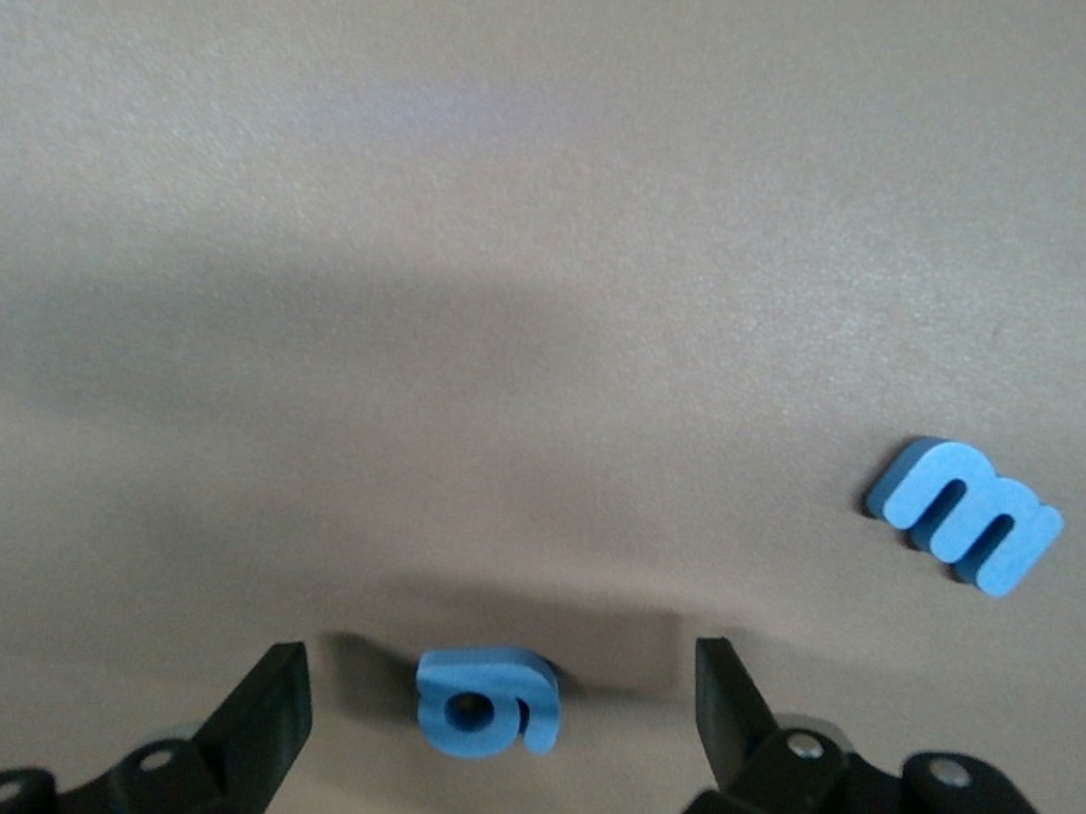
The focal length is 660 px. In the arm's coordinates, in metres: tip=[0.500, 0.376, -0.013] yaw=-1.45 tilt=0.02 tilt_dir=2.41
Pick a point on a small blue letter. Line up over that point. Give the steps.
Small blue letter: pixel (489, 701)
Spot straight below the gripper: (503, 648)
Error right in the picture ≈ -0.002 m
Error up in the picture ≈ -0.008 m
Picture right, in the arm's axes = (cos(yaw), sin(yaw)) = (cos(-1.45), sin(-1.45)) = (0.121, -0.993)
Picture up, in the arm's axes = (-sin(yaw), cos(yaw)) = (0.993, 0.121)
Move = error right × picture right + error up × picture up = -0.002 × (0.121, -0.993) + (-0.008) × (0.993, 0.121) = (-0.008, 0.001) m
New position = tip + move = (0.500, 0.376) + (-0.008, 0.001) = (0.492, 0.377) m
Length of the move = √((-0.008)² + 0.001²) = 0.008 m
Lined up to begin with (within 0.02 m)? 0.008 < 0.02, so yes
